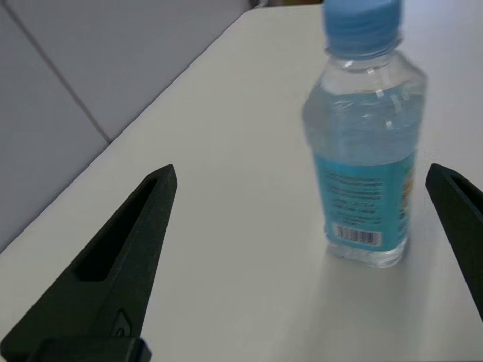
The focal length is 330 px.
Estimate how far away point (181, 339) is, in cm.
24.0
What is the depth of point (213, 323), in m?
0.244
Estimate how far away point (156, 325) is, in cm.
25.2
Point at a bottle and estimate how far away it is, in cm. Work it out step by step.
Pixel: (365, 145)
Endpoints: (303, 122), (418, 137)
Size in the image = sqrt((418 - 303)**2 + (137 - 122)**2) = 116 px
Actual size ~ 5.5 cm
Distance = focal length * actual size / size in the image = 330 * 5.5 / 116 = 15.6 cm
